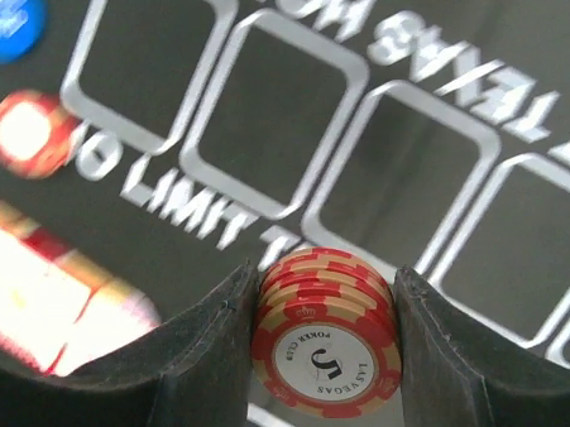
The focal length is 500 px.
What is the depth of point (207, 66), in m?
0.269
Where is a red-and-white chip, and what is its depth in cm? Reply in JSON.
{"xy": [29, 130], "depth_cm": 27.8}
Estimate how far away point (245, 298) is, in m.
0.123
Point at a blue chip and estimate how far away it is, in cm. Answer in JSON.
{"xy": [0, 15], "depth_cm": 27.5}
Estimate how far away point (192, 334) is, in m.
0.091
